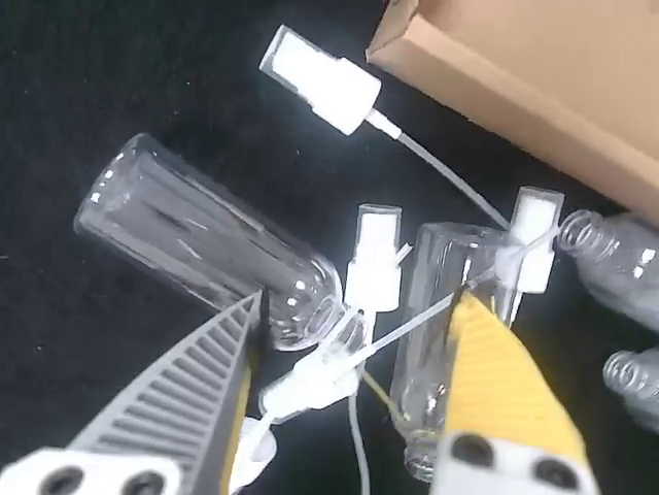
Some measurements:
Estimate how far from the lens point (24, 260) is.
0.187 meters
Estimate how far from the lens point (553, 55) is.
0.193 meters
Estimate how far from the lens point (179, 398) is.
0.091 meters
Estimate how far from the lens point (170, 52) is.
0.177 meters
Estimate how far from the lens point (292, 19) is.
0.179 meters
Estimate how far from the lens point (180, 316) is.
0.200 meters
